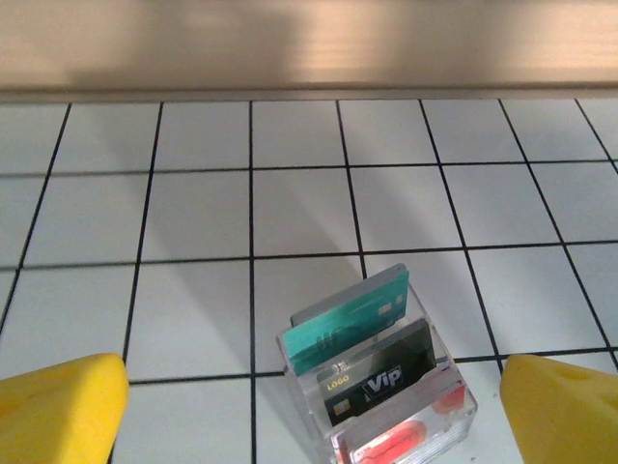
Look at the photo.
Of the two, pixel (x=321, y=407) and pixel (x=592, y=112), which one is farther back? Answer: pixel (x=592, y=112)
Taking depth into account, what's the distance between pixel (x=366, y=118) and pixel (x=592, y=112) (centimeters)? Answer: 28 cm
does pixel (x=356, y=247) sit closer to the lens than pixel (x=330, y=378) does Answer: no
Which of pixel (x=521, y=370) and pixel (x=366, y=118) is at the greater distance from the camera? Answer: pixel (x=366, y=118)
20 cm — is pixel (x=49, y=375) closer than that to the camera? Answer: yes
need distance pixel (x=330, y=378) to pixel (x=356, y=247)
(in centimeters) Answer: 14 cm
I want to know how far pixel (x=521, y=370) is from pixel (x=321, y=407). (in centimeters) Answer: 18 cm
